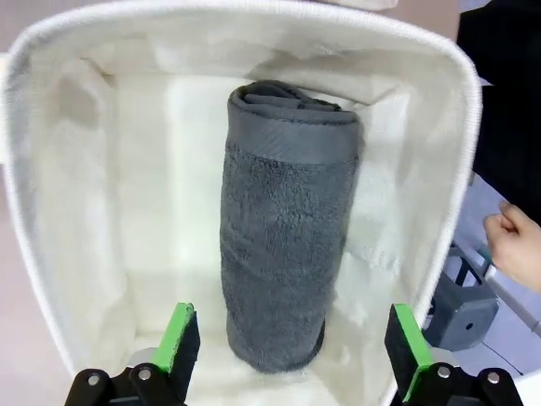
<question>Say the depth of the grey towel at 284,224.</question>
<answer>roughly 19.1 cm</answer>
<question>Estimate the grey towel at 284,224's real width, not how big it looks in the image.</question>
<answer>roughly 8.2 cm</answer>
